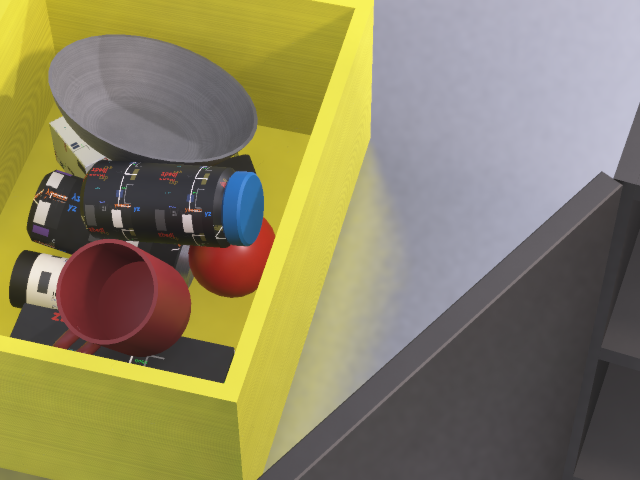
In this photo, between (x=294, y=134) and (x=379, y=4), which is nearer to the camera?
(x=294, y=134)

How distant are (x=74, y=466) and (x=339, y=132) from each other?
0.332m

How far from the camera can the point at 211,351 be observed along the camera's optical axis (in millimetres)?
1278

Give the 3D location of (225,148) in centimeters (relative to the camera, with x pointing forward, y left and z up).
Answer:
(140.9, 7.7, 7.5)

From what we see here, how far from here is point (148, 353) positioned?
126.1 centimetres

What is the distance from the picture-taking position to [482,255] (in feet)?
4.777

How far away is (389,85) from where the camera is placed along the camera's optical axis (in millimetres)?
1577

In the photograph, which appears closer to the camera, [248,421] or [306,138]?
[248,421]

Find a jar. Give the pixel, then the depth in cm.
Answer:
(172,204), 129.0 cm

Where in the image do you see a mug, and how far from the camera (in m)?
(121, 300), 1.282 m

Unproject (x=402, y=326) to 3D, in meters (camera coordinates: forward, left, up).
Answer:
(1.411, -0.068, -0.071)

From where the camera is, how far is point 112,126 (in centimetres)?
141.5

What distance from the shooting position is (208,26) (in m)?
1.460

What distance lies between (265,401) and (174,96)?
31.6 centimetres

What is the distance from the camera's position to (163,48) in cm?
146.3

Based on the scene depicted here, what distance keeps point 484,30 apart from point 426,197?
0.697 ft

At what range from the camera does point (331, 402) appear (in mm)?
1366

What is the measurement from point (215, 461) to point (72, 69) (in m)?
0.372

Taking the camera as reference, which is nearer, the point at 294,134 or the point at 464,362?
the point at 464,362
